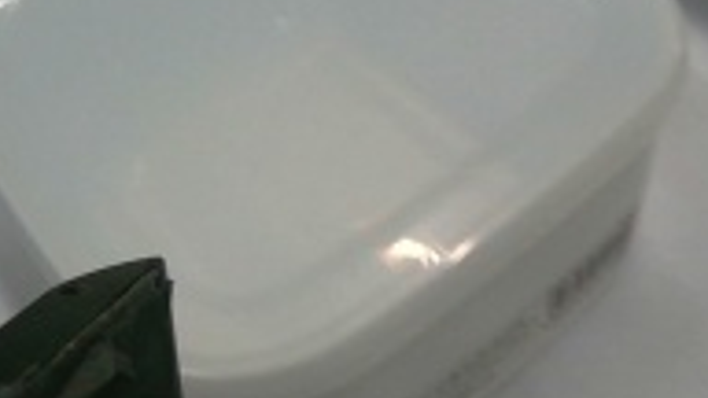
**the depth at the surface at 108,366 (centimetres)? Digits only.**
7.7

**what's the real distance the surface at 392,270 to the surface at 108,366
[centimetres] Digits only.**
4.8

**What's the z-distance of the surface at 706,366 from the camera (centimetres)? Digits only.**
16.2

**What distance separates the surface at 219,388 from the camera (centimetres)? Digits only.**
11.3

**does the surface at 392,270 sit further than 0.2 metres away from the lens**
No.

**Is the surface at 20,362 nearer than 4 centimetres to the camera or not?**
No.

